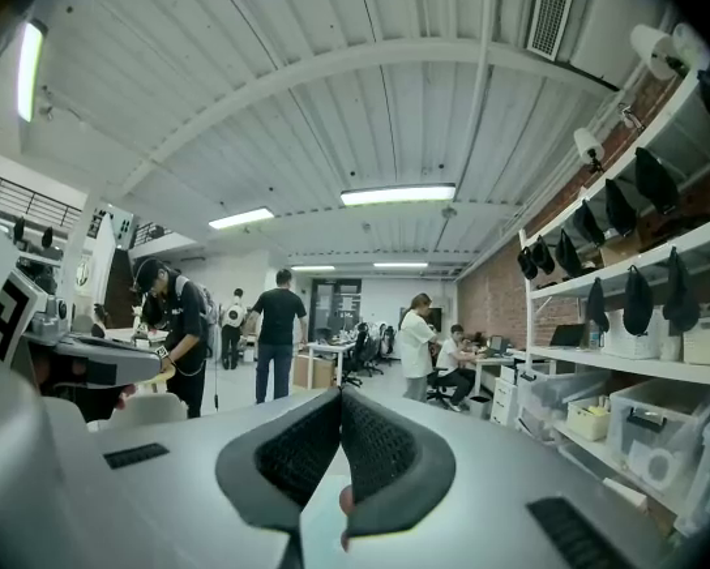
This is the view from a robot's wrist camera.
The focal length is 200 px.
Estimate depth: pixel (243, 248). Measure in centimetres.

around 473.8 cm

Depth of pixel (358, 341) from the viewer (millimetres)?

around 3127 mm

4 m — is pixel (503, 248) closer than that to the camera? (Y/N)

Y

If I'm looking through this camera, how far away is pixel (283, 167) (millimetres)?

around 2074 mm

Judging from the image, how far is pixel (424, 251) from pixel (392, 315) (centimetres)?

around 178.3 cm

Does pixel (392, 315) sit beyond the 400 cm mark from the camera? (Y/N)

Y

